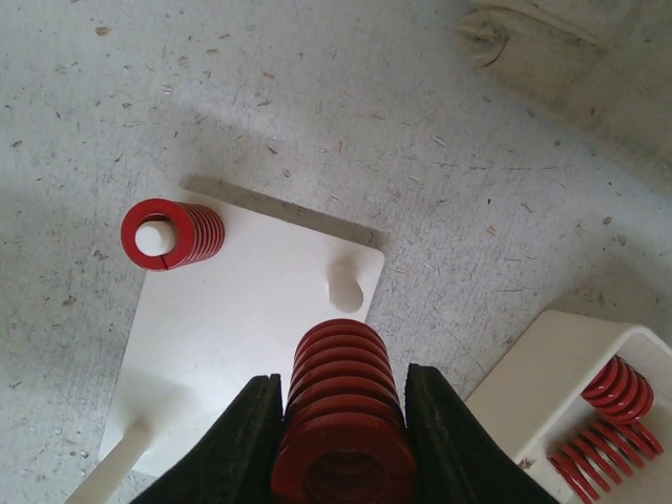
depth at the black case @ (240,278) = Not visible
distance camera to the white peg board @ (252,315) = 22.8 cm
large spring (x, y) = (341,399)
camera depth of the point at (574,404) = 24.4 cm
